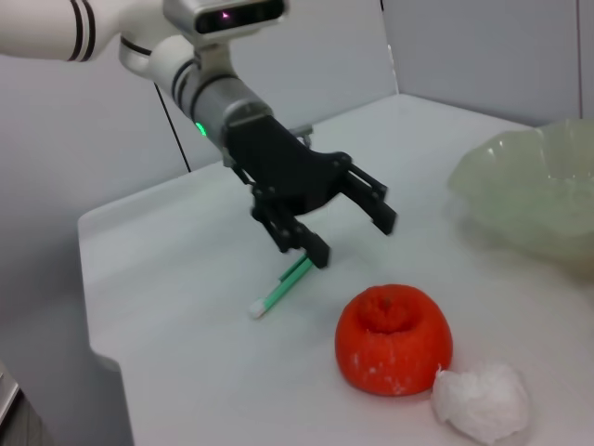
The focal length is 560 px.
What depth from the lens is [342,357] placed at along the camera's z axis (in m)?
0.409

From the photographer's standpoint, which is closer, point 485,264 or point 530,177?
point 485,264

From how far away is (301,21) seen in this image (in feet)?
3.019

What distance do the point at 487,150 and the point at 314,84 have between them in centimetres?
44.7

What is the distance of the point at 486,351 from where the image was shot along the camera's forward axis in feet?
1.357

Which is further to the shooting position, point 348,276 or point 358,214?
point 358,214

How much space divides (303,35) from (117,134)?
338mm

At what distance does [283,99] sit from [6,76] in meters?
0.414

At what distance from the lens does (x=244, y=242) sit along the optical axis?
65.9 cm

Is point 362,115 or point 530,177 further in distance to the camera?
point 362,115

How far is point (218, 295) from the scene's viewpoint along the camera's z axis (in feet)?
1.887

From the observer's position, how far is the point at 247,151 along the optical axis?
1.423 feet

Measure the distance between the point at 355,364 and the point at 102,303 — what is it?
1.121 feet

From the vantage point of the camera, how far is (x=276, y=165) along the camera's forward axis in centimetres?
42.5

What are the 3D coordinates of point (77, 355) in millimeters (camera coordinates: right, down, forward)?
(-389, 226, 978)

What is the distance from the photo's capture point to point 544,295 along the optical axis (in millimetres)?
450

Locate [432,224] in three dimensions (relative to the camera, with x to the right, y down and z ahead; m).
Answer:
(0.136, 0.000, 0.590)

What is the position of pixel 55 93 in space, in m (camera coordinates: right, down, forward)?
(-0.357, -0.189, 0.818)

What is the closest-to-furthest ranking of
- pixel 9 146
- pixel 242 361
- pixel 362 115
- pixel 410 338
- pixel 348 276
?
pixel 410 338, pixel 242 361, pixel 348 276, pixel 9 146, pixel 362 115

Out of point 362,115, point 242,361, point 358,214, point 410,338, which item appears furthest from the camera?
point 362,115

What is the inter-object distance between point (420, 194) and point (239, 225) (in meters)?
0.225

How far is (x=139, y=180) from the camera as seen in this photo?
917 mm

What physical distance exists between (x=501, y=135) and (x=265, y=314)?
0.312 metres
